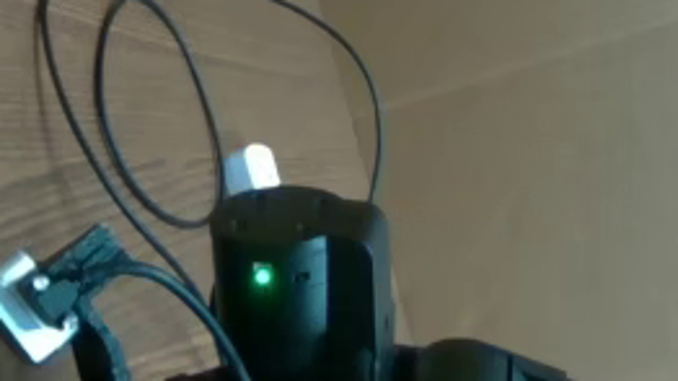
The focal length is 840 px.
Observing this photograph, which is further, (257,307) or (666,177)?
(666,177)

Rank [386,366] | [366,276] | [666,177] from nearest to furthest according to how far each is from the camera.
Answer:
1. [366,276]
2. [386,366]
3. [666,177]

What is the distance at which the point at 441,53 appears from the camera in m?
1.023

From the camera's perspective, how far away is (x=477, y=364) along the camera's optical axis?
1.187ft

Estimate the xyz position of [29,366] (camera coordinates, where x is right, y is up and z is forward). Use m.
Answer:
(-0.153, -0.087, 0.398)

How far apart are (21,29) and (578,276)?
72.6 centimetres

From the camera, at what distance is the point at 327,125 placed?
95.5 centimetres

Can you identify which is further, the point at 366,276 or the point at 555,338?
the point at 555,338

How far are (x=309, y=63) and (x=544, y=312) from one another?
0.397 metres

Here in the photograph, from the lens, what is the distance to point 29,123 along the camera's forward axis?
0.449 meters

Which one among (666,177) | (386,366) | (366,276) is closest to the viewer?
(366,276)

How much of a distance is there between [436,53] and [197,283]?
54.2 cm

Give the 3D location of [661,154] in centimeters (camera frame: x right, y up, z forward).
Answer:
(34.6, 3.9, 96.9)

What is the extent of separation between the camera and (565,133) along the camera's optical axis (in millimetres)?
993

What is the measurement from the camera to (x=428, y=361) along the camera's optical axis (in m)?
0.367

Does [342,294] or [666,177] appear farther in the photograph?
[666,177]

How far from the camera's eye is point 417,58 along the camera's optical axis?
103.1 cm

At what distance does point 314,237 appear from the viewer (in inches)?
12.55

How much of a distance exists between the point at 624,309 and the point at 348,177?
344 mm

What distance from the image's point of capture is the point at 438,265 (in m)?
1.043

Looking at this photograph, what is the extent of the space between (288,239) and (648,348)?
0.776 metres

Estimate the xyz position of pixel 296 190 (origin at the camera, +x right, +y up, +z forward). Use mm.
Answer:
(-19, 0, 363)

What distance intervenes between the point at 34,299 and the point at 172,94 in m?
0.346
